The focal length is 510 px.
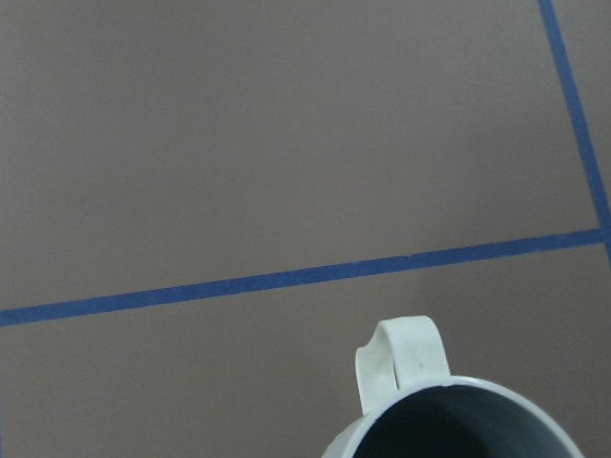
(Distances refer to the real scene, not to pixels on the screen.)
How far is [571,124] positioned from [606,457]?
0.701 ft

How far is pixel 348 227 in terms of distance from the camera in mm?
332

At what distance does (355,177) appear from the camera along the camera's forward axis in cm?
33.9

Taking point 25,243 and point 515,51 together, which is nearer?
point 25,243

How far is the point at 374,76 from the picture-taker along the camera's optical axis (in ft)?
1.17

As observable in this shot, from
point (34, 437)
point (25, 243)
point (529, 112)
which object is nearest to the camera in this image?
point (34, 437)

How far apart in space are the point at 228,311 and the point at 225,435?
0.244ft

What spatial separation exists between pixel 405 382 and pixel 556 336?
0.628ft

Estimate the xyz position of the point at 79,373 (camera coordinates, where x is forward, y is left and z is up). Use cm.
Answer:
(30.9, 14.0, -8.9)

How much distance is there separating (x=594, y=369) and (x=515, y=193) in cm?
12.0

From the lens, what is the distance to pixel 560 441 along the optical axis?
168 mm

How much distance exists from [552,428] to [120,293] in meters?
0.25

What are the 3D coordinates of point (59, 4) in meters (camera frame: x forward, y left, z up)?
(0.365, 0.177, 0.162)

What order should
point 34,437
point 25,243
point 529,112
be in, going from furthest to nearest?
point 529,112, point 25,243, point 34,437

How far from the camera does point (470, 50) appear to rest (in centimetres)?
36.1

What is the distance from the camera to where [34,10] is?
364 millimetres

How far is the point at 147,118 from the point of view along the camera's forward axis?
0.35 m

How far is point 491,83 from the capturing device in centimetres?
35.6

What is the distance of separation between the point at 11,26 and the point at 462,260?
0.35 m

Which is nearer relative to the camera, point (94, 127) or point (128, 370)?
point (128, 370)

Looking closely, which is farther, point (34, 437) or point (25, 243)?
point (25, 243)

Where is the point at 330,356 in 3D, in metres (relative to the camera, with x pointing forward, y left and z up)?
(0.314, -0.015, -0.079)

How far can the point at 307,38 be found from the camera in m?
0.36
